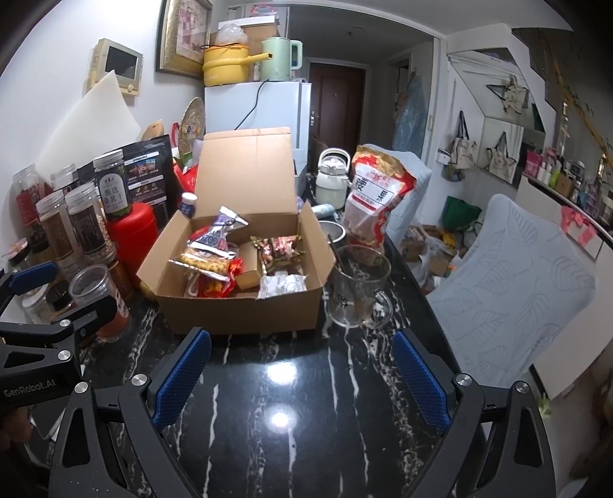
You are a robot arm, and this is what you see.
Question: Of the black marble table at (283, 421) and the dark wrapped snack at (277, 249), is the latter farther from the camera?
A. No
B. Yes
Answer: B

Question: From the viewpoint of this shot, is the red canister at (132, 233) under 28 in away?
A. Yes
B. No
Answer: A

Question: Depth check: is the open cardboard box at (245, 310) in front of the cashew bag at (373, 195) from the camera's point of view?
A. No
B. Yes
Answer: B

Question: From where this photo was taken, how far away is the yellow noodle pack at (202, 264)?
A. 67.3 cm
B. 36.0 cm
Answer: B

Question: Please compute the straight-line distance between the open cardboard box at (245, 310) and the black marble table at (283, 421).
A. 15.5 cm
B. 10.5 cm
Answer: A

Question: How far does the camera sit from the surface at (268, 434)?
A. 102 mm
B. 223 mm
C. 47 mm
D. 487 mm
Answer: B

